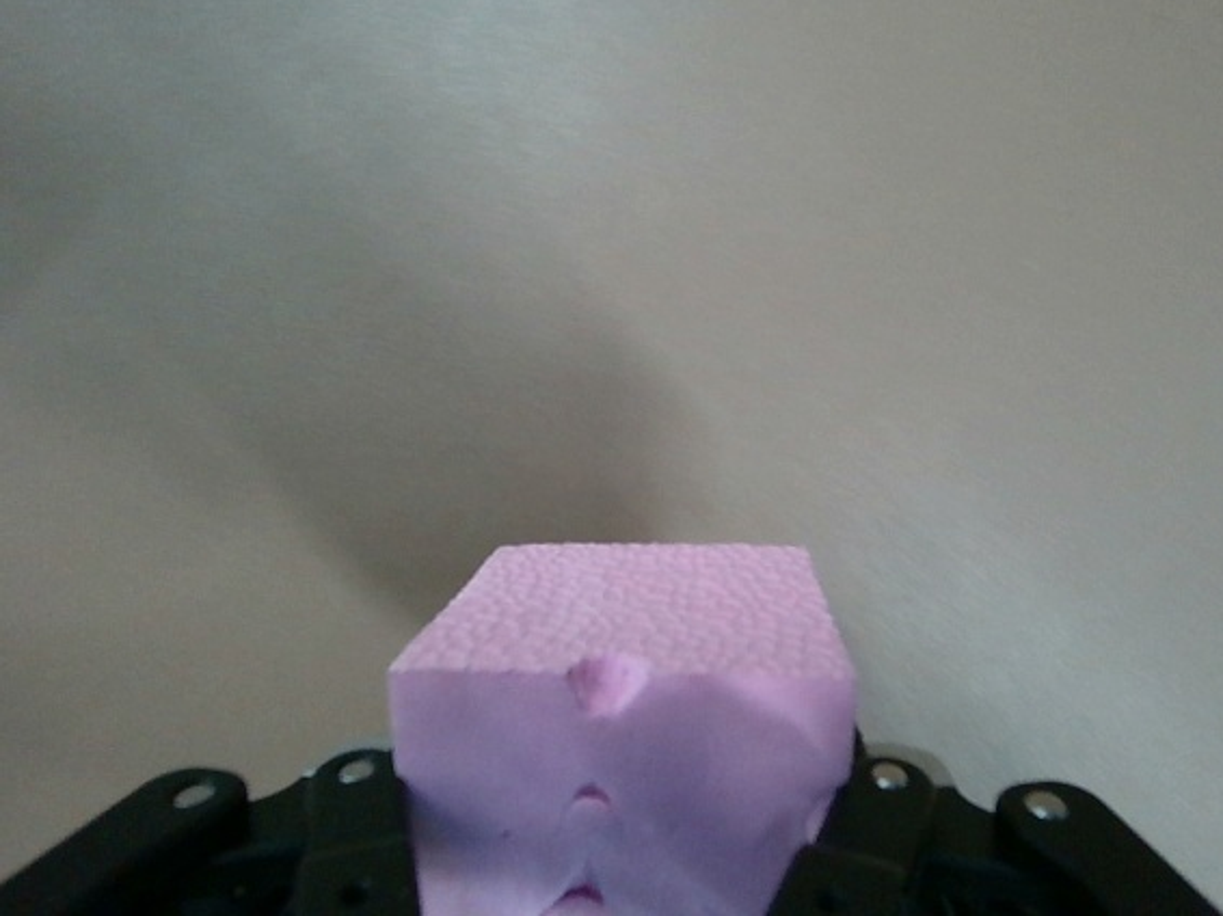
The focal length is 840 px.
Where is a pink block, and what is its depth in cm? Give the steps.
Position in the image: (621, 716)
Opposite edges: (394, 730), (852, 730)
Size in the image = 852 - 394 = 458 px
Real size ~ 5.7 cm
Depth = focal length * real size / size in the image = 840 * 5.7 / 458 = 10.5 cm
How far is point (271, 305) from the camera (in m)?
0.21
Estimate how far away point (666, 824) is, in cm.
10.6
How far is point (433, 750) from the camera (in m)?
0.10
